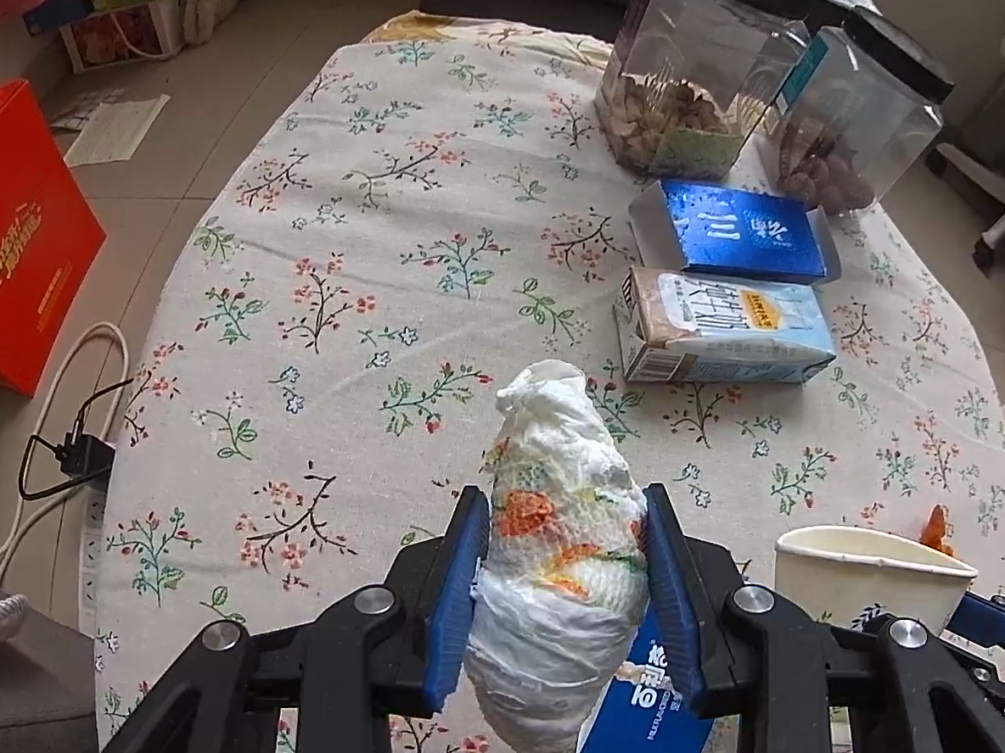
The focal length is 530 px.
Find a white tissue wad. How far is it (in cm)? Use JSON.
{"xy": [562, 588], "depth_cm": 9.2}
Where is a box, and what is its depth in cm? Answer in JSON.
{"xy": [684, 327], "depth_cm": 24.5}
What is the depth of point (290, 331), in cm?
23.8
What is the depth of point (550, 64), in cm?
36.1
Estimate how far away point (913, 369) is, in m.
0.327
